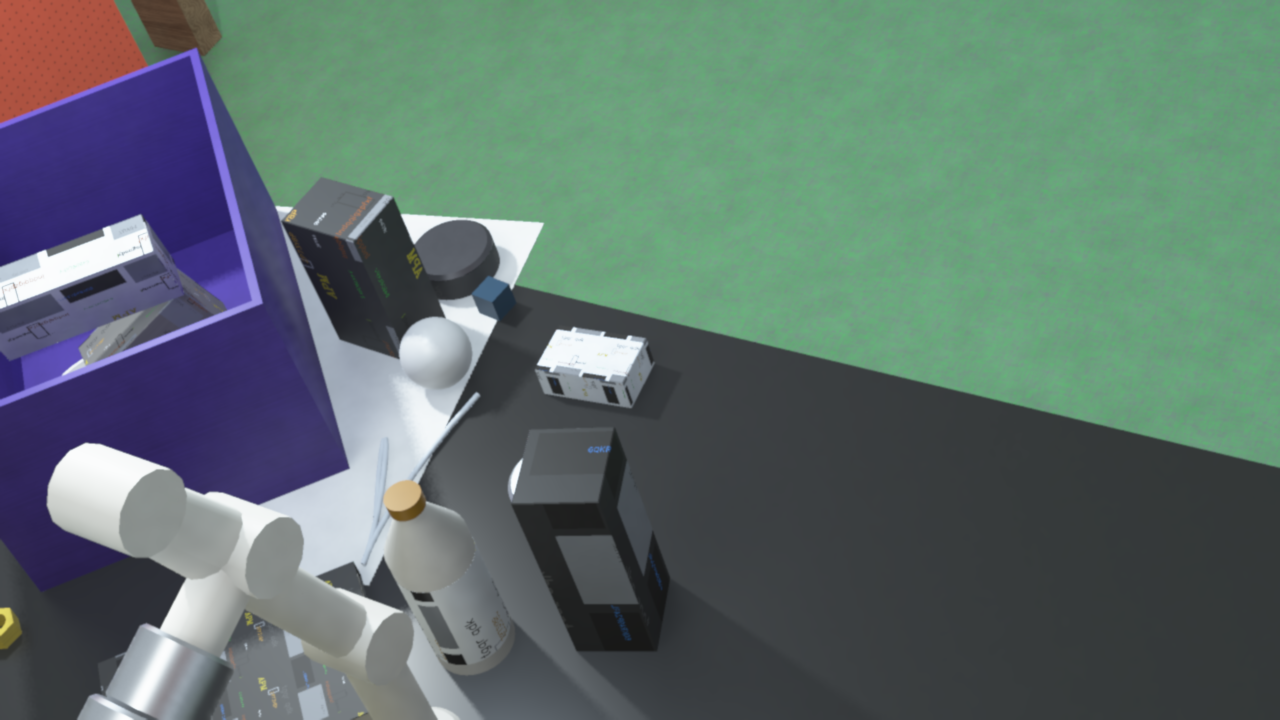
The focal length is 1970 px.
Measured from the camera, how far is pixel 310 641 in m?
1.37

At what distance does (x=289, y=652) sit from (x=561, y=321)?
42.1 cm

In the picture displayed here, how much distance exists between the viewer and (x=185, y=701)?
4.015 feet

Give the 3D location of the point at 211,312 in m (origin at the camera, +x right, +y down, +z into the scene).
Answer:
(-0.397, -0.044, 1.820)

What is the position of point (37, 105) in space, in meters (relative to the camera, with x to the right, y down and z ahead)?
(-0.890, -0.376, 2.903)

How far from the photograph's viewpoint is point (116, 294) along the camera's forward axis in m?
1.75

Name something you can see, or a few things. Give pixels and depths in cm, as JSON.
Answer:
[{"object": "box", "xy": [595, 366], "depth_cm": 176.6}]

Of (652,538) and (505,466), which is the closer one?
(652,538)

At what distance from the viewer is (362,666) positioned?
1.39 m

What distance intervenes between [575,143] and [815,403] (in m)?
1.74

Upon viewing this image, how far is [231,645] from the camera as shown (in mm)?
1661

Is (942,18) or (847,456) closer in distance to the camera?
(847,456)

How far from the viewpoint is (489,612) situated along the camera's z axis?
62.04 inches

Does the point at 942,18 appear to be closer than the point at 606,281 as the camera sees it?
No

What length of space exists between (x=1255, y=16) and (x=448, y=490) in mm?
1991

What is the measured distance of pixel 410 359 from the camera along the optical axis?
1.80 meters

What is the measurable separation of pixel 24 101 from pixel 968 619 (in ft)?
6.13

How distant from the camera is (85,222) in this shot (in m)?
2.01
